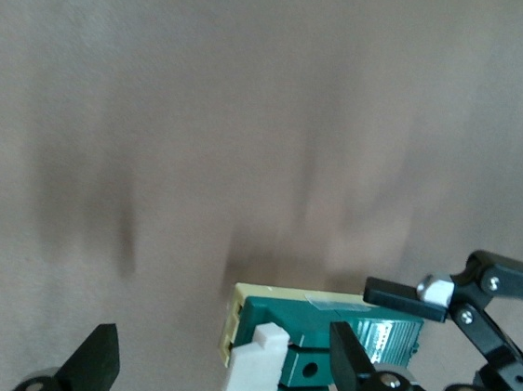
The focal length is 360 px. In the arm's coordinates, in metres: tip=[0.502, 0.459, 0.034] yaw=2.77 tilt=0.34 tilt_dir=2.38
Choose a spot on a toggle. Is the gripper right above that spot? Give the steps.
Toggle: pixel (256, 374)
Where the gripper would land: (206, 290)
Gap right in the image ~ 0.012 m
Gap up in the image ~ -0.021 m
Image right, in the arm's axes = (cos(yaw), sin(yaw)) = (cos(2.77), sin(2.77)) = (-0.932, 0.363)
Image up, in the arm's axes = (-sin(yaw), cos(yaw)) = (-0.363, -0.932)
Move = gap right * image right + gap up * image up = 0.012 * (-0.932, 0.363) + (-0.021) * (-0.363, -0.932) = (-0.004, 0.024) m
New position = tip + move = (0.502, 0.459) + (-0.004, 0.024) = (0.498, 0.483) m
Distance to move = sqrt((-0.004)**2 + 0.024**2) = 0.024 m
Lined up (within 0.02 m)? 0.024 >= 0.02, so no
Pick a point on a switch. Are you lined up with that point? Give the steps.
Switch: pixel (306, 336)
Where the gripper would land: (206, 290)
Gap right in the image ~ 0.039 m
Gap up in the image ~ -0.009 m
Image right, in the arm's axes = (cos(yaw), sin(yaw)) = (cos(2.77), sin(2.77)) = (-0.932, 0.363)
Image up, in the arm's axes = (-sin(yaw), cos(yaw)) = (-0.363, -0.932)
Move = gap right * image right + gap up * image up = 0.039 * (-0.932, 0.363) + (-0.009) * (-0.363, -0.932) = (-0.033, 0.023) m
New position = tip + move = (0.502, 0.459) + (-0.033, 0.023) = (0.469, 0.482) m
Distance to move = sqrt((-0.033)**2 + 0.023**2) = 0.040 m
Lined up (within 0.02 m)? 0.040 >= 0.02, so no
